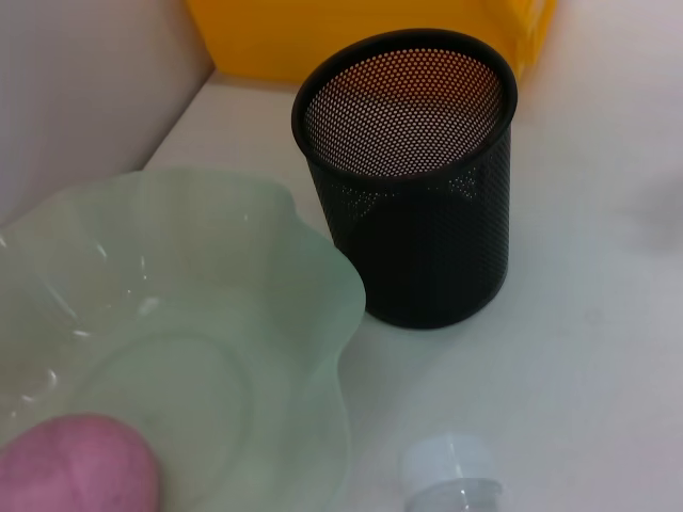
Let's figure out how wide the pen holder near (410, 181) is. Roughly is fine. 3 inches
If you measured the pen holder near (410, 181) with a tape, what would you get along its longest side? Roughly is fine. 5 inches
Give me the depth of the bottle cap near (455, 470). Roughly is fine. 10 inches
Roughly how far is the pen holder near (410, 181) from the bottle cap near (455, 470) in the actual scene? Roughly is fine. 5 inches
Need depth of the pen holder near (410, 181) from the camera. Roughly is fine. 9 inches
